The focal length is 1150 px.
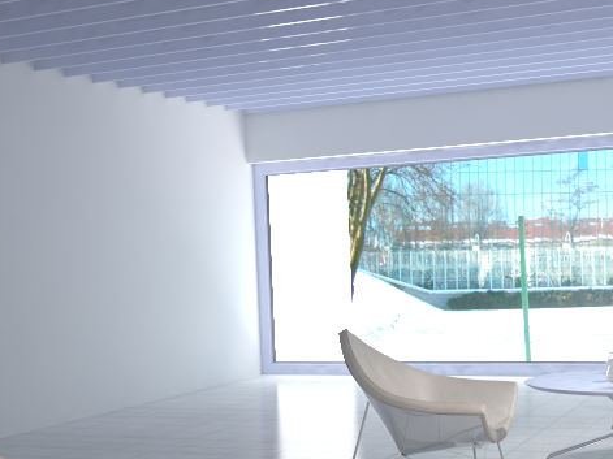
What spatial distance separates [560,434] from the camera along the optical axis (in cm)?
671

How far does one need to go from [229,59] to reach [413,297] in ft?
15.3

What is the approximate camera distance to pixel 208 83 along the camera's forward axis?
354 inches

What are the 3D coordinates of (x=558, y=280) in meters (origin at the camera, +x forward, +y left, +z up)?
(11.44, -2.48, -0.50)

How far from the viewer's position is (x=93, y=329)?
27.6 feet

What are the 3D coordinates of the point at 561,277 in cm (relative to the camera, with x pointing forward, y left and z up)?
(1143, -250, -48)

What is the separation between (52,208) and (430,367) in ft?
12.7

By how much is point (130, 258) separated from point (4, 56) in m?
1.99

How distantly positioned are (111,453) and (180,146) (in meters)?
3.70

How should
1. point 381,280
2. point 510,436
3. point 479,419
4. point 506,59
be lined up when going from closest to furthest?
point 479,419 < point 510,436 < point 506,59 < point 381,280

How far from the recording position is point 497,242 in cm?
1170

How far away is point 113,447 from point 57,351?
55.5 inches

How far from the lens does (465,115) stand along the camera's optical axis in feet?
32.8

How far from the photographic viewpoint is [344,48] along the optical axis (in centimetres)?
778

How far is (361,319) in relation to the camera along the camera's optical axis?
1228 cm

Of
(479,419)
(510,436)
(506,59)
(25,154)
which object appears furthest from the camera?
(506,59)

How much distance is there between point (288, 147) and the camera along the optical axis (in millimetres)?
10676

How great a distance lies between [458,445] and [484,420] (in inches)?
10.4

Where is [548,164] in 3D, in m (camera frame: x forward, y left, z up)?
(11.50, -2.37, 0.63)

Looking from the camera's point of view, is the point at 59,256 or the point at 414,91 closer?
the point at 59,256

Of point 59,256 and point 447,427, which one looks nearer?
point 447,427

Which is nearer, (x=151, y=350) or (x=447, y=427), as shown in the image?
(x=447, y=427)

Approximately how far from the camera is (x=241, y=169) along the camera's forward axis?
10.7m
